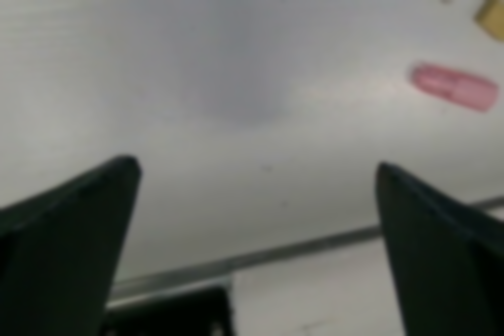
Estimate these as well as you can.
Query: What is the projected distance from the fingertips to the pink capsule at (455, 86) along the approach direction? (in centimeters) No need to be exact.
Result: 17
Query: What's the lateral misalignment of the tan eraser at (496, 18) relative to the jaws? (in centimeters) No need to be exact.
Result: right: 18
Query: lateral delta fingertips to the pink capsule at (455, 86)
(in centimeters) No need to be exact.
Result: right: 16
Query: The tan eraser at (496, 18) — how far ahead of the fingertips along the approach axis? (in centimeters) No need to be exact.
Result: 20
